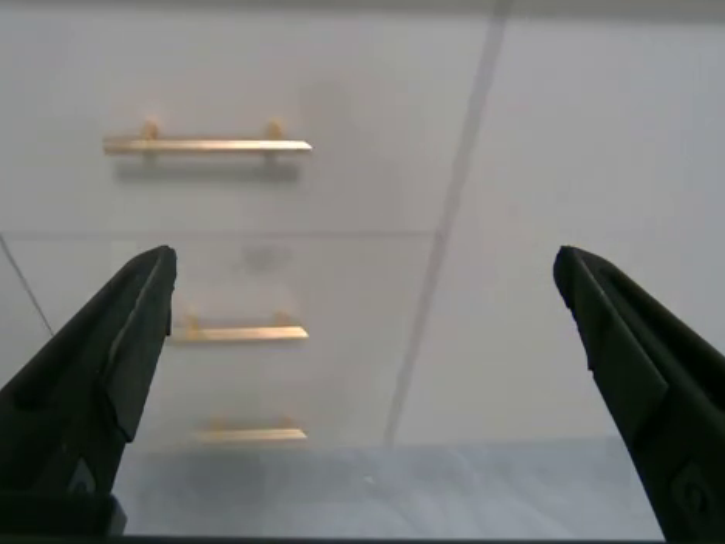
Q1. At what distance from the camera does point column 707, row 132 appear? Answer in centimetres. Just the number.
A1. 47.5

Q2. I'd like the distance from the camera to point column 11, row 59. Answer in centimetres. Just the number.
A2. 33.7

Q3. Give a pixel on the top handle, and its distance along the optical axis in centimetres.
A3. column 206, row 146, 39.6 cm

